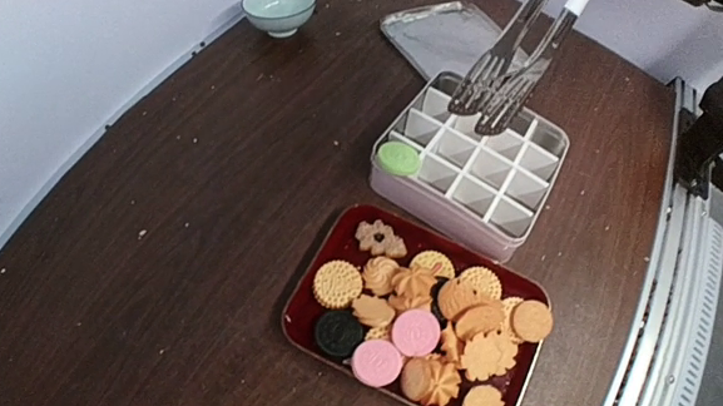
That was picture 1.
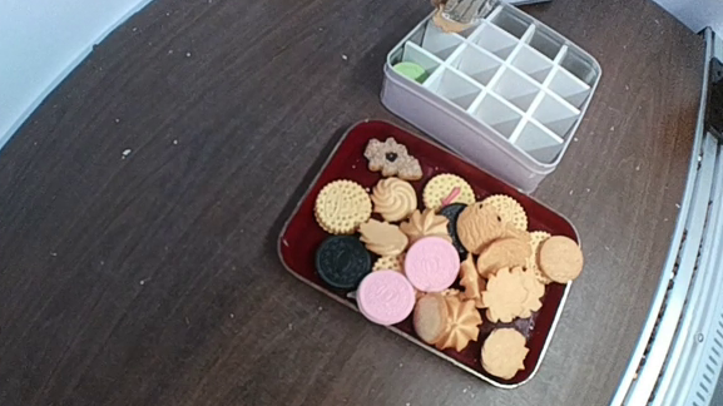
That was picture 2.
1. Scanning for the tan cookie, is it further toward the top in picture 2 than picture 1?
yes
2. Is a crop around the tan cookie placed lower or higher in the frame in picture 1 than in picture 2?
lower
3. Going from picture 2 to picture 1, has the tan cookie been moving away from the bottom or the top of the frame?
the top
